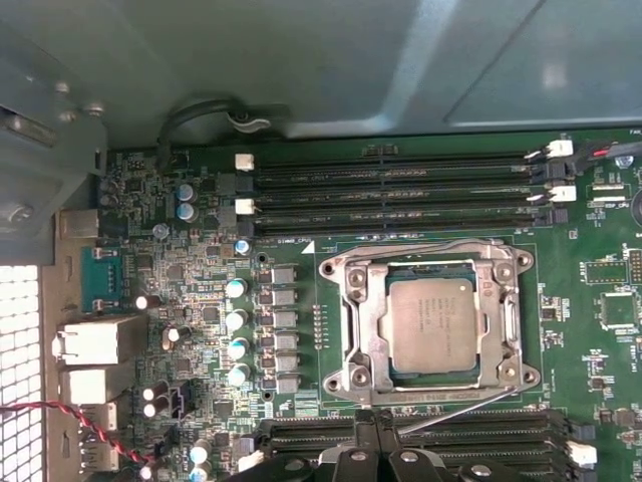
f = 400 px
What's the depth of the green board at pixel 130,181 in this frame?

Maybe 19.7 cm.

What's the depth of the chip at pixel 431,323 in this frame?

Maybe 18.3 cm.

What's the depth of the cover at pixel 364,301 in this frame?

Maybe 18.8 cm.

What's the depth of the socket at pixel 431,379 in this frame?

Maybe 18.8 cm.

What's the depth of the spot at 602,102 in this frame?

Maybe 16.8 cm.

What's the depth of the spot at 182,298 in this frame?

Maybe 19.5 cm.

